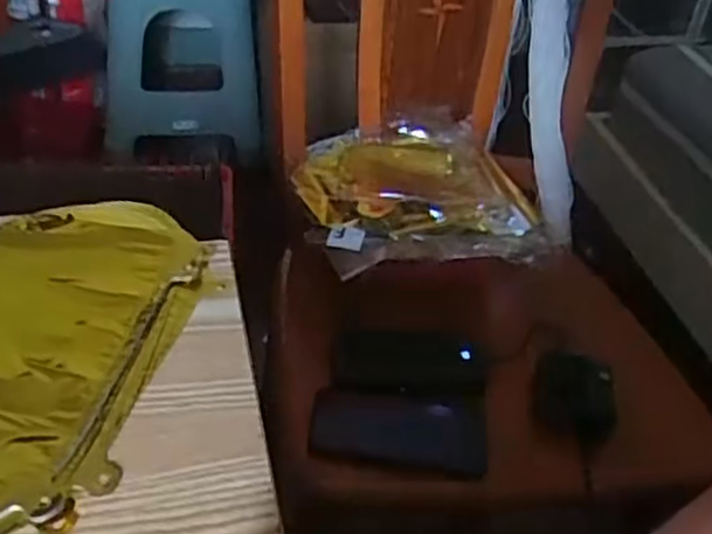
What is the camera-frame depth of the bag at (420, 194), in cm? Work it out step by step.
Edges: (305, 236), (538, 211)
True size across the line of sight ≈ 27.1 cm
Size in the image = √((538 − 305)² + (236 − 211)²) = 234 px
Focal length ≈ 790 px
Distance = focal length × true size ÷ size in the image = 790 × 27.1 ÷ 234 = 91.5 cm
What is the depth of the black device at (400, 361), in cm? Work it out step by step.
Edges: (333, 359), (487, 363)
True size across the line of sight ≈ 16.1 cm
Size in the image = √((487 − 333)² + (363 − 359)²) = 154 px
Distance = focal length × true size ÷ size in the image = 790 × 16.1 ÷ 154 = 82.6 cm
